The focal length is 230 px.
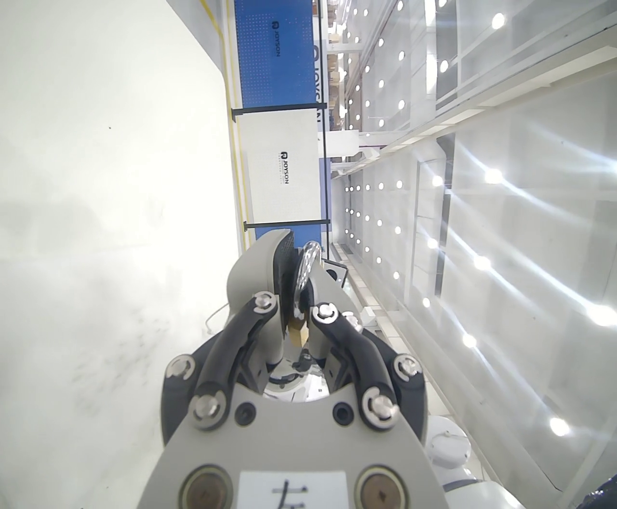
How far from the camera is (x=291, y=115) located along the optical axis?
2.59m

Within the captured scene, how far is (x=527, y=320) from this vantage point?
116.84 inches

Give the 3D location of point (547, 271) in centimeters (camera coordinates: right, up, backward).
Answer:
(310.4, -21.2, -267.9)

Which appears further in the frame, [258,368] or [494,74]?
[494,74]

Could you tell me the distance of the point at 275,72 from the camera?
2.46 meters

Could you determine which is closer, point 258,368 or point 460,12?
point 258,368

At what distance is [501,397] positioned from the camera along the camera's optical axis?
3365 mm

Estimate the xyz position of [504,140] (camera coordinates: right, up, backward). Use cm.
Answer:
(289.0, 161.1, -305.5)

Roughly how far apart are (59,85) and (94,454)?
0.31 meters

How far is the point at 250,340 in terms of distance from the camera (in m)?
0.08

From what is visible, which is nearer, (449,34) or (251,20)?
(251,20)

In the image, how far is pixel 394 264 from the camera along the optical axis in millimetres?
6039

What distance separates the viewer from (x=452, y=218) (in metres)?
4.13

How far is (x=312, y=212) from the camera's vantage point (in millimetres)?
2916

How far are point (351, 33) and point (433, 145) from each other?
3.72 metres

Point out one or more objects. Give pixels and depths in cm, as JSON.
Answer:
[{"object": "silvery steel shackle", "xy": [307, 261], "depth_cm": 11.6}]

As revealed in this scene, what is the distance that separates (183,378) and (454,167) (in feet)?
16.58

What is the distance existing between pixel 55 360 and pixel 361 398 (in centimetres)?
22.6
